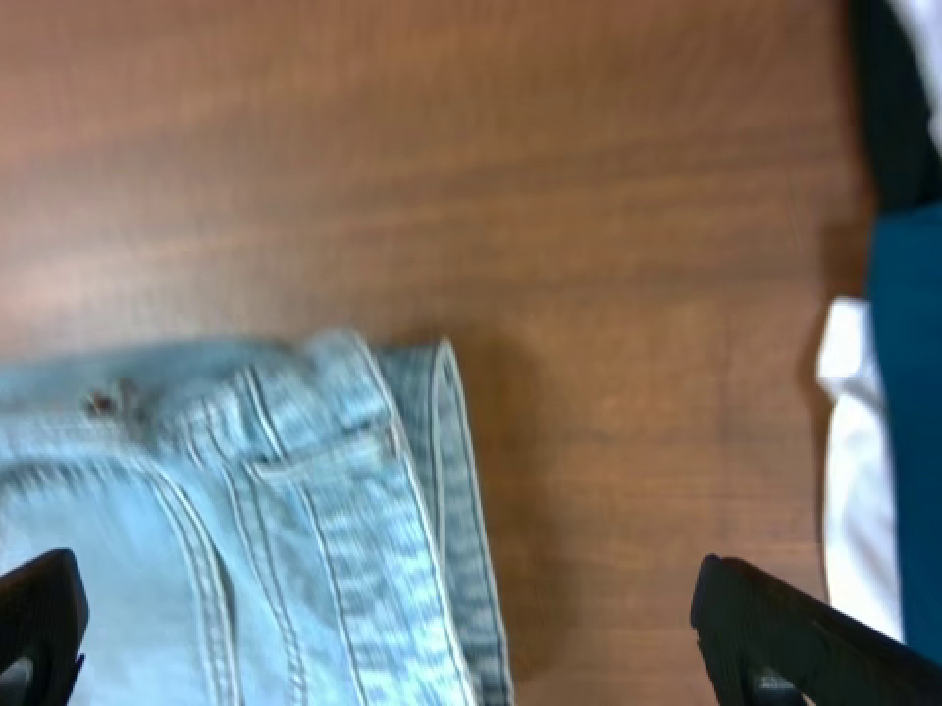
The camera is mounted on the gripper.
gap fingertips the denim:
17.6 cm
